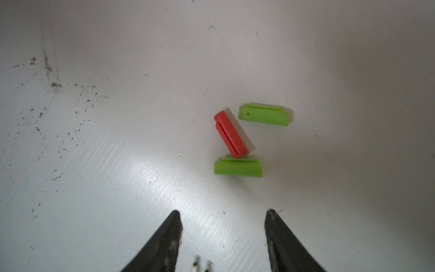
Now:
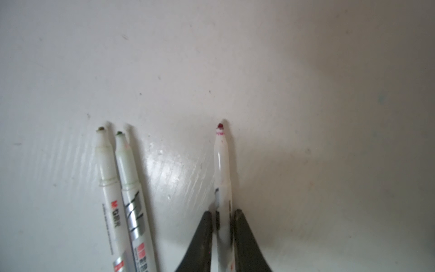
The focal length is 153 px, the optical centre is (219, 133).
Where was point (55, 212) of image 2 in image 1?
out of view
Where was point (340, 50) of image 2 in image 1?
[356, 256]
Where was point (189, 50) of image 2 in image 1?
[262, 231]
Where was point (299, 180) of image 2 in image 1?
out of view
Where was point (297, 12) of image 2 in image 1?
[332, 227]
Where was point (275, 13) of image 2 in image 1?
[318, 224]
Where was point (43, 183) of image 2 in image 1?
out of view
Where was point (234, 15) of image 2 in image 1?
[293, 219]
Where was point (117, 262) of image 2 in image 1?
out of view
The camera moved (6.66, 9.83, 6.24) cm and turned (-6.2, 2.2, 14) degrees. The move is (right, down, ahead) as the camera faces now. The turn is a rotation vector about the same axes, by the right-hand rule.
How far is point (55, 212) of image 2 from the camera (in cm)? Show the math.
Same point in image 1: out of view, so can't triangulate
Depth by eye ≈ 9.3 cm
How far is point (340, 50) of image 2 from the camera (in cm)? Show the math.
Same point in image 1: (356, 256)
Lens distortion: small, but non-square pixels can throw off triangulation
Depth by eye ≈ 8.5 cm
